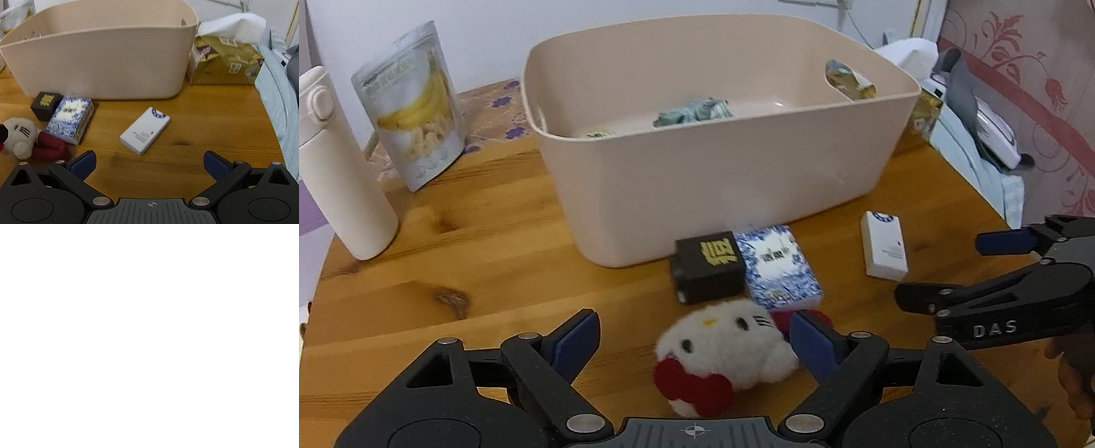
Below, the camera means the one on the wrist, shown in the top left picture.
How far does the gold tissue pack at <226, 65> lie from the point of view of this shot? approximately 241 millimeters
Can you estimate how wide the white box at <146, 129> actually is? approximately 33 millimeters
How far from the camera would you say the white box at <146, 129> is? approximately 198 millimeters
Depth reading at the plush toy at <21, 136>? approximately 149 millimeters
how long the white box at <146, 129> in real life approximately 62 millimeters
